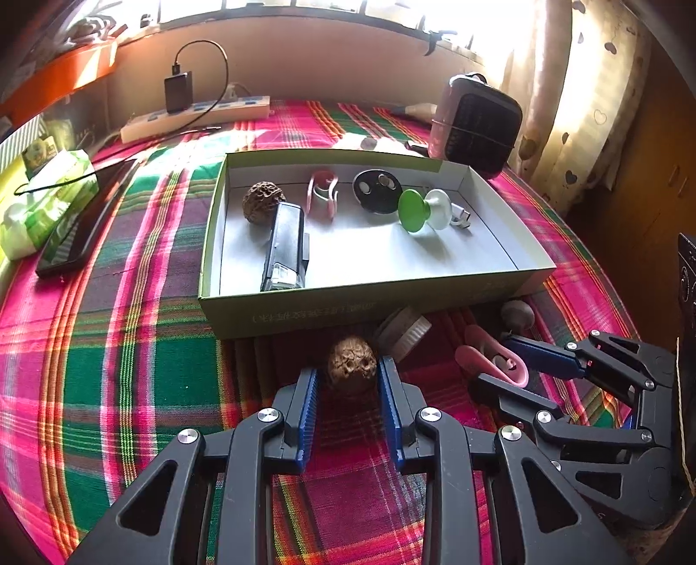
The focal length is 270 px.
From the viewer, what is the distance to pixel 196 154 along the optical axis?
238mm

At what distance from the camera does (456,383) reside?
13.5 cm

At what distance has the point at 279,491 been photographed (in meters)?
0.090

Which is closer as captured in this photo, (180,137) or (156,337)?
(156,337)

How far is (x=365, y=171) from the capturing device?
20.1cm

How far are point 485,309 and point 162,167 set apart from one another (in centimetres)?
34.0

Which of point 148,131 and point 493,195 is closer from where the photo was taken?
point 493,195

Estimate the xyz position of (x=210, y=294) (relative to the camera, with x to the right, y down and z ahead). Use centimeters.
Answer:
(-6.5, -0.1, 11.6)

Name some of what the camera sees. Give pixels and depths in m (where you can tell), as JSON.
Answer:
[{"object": "green-and-white spool", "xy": [424, 211], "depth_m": 0.180}, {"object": "green tissue pack", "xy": [43, 200]}, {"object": "walnut", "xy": [261, 201], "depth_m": 0.160}, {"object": "shallow green cardboard box", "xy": [491, 284], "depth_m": 0.148}, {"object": "small dark-grilled fan", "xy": [478, 124], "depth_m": 0.246}, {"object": "pink clip", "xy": [322, 195], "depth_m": 0.195}]

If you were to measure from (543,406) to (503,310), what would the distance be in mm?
79

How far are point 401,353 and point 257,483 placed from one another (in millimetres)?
85

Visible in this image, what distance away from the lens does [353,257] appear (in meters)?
0.175

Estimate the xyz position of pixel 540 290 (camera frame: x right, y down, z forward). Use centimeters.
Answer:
(17.8, -0.5, 20.1)

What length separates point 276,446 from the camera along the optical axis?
0.068 metres

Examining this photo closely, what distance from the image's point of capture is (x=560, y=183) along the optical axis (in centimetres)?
62.7

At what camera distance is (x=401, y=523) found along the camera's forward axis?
0.286ft

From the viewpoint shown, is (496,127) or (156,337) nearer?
(156,337)

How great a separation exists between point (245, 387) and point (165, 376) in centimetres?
4.4
